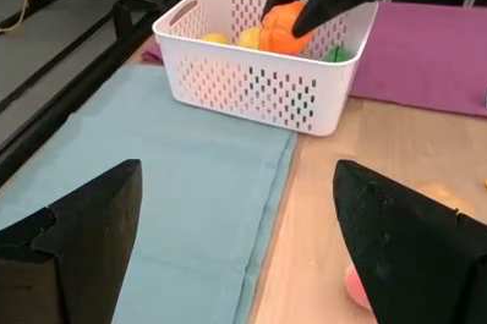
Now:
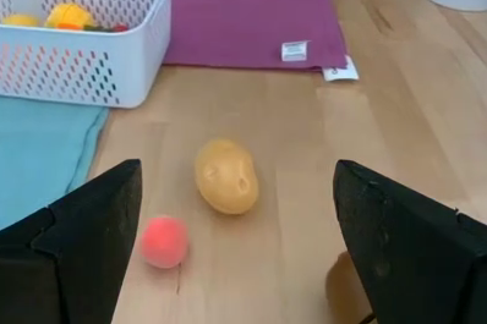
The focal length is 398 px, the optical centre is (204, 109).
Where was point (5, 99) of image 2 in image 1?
[199, 110]
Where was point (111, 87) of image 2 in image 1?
[308, 113]
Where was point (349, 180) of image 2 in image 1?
on the gripper
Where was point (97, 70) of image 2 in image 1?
[299, 95]
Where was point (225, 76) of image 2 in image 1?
[419, 116]
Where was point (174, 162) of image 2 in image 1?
hidden
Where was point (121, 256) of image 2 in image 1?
on the gripper
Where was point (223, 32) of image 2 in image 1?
[413, 69]
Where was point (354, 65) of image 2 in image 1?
out of view
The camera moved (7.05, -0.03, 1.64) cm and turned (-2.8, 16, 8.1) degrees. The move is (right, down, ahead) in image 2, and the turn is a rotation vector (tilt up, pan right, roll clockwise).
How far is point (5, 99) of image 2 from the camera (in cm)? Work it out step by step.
Match in image 1: (199, 110)
Lens distortion: small
Corrected for the turn = (199, 110) rotated by (2.8, -16, -8.1) degrees = (84, 99)
Parallax in x = 84 − 5 = 79 px
Pixels from centre = 84 − 204 = -120 px
Depth = (focal length × move right − pixels from centre × move ahead) / parallax = (398 × 7.05 − (-120) × 1.64) / 79 = (2805.9 − (-196.8)) / 79 = 3002.7 / 79 = 38.0 cm
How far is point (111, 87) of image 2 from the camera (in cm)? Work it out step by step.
Match in image 1: (308, 113)
Lens distortion: small
Corrected for the turn = (308, 113) rotated by (2.8, -16, -8.1) degrees = (193, 87)
Parallax in x = 193 − 111 = 82 px
Pixels from centre = 193 − 204 = -11 px
Depth = (focal length × move right − pixels from centre × move ahead) / parallax = (398 × 7.05 − (-11) × 1.64) / 82 = (2805.9 − (-18.04)) / 82 = 2823.94 / 82 = 34.4 cm
